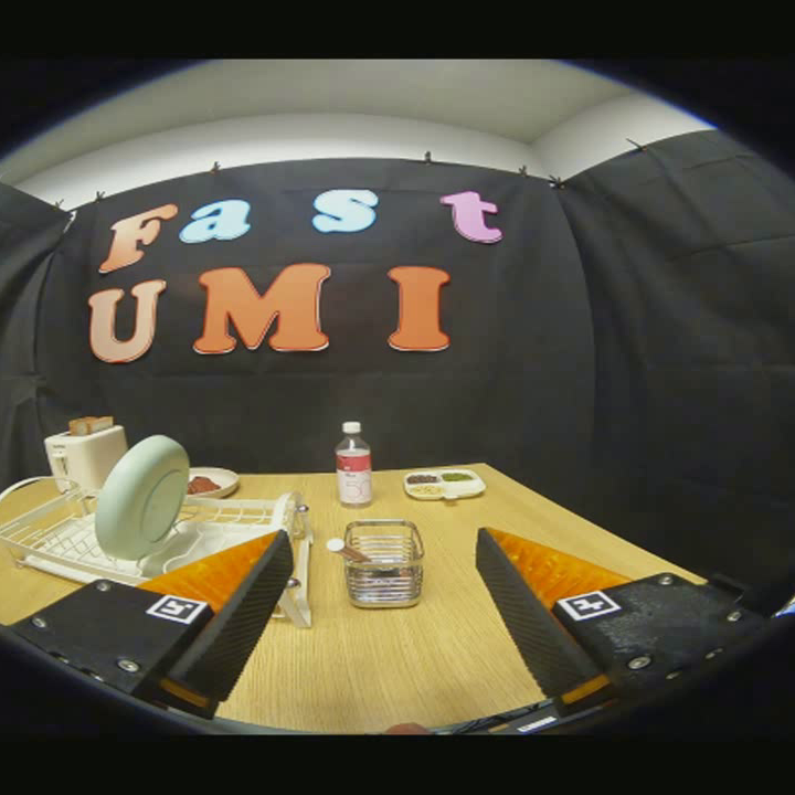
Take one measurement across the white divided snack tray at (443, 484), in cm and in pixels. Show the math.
Physical size ≈ 16.2 cm
Edge pixels: (404, 484), (484, 484)
Size in the image = 484 − 404 = 80 px
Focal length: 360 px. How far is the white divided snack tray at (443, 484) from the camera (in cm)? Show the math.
Depth = focal length × physical size ÷ size in the image = 360 × 16.2 ÷ 80 = 72.9 cm
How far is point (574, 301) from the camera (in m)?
0.901
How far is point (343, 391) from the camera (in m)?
0.877
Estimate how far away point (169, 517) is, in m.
0.376
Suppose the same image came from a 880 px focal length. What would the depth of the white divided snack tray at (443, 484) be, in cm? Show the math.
Depth = focal length × physical size ÷ size in the image = 880 × 16.2 ÷ 80 = 178.2 cm
